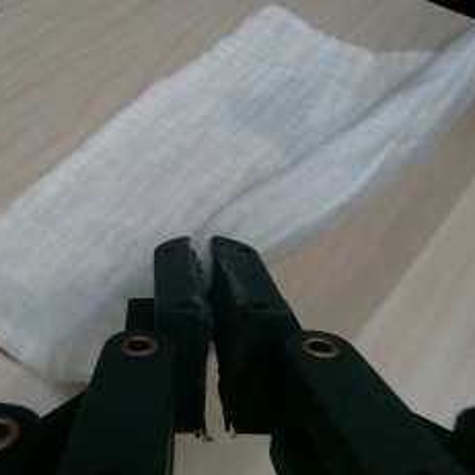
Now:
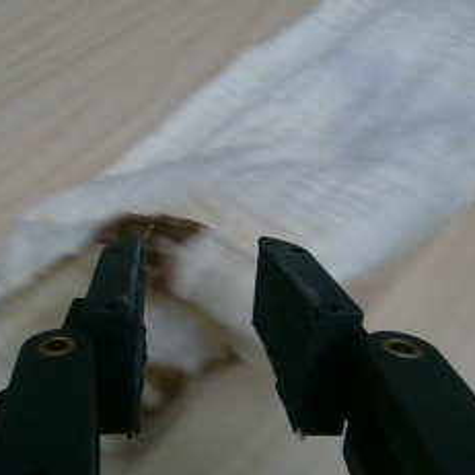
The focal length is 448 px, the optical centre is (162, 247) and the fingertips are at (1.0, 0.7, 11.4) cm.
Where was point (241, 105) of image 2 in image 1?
[150, 126]
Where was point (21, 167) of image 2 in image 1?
out of view
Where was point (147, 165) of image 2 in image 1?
[74, 175]
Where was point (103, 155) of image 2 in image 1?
[38, 167]
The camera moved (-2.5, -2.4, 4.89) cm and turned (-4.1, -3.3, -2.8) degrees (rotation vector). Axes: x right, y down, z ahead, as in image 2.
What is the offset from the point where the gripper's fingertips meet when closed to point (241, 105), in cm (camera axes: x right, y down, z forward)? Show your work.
Same point in image 1: (150, 126)
Lens distortion: small
With the camera's turn undone = (150, 126) rotated by (4.1, 3.3, 2.8) degrees = (183, 91)
Disparity in x = 183 − 241 = -58 px
Pixels from centre = 183 − 162 = 21 px
Depth = (focal length × move right − pixels from centre × move ahead) / disparity = (448 × (-2.5) − 21 × 4.89) / (-58) = (-1120 − 102.69) / (-58) = -1222.69 / (-58) = 21.1 cm
Right of the camera = (x − centre x) × depth / focal length = (241 − 162) × 21.1 / 448 = 3.7 cm
Down from the camera = (y − centre y) × depth / focal length = (105 − 247) × 21.1 / 448 = -6.7 cm
Offset = (right, down, depth) − fingertips = (3.7, -6.7, 21.1) − (1.0, 0.7, 11.4) = (2.7, -7.4, 9.7) cm
Would the fingertips close on that exact spot? no
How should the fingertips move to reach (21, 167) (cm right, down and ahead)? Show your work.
Same point in image 1: out of view, so can't triangulate
Depth ≈ 18.9 cm
Right of the camera = (x − centre x) × depth / focal length = (21 − 162) × 18.9 / 448 = -5.9 cm
Down from the camera = (y − centre y) × depth / focal length = (167 − 247) × 18.9 / 448 = -3.4 cm
Offset = (right, down, depth) − fingertips = (-5.9, -3.4, 18.9) − (1.0, 0.7, 11.4) = (-6.9, -4.1, 7.5) cm
Would the fingertips close on that exact spot? no
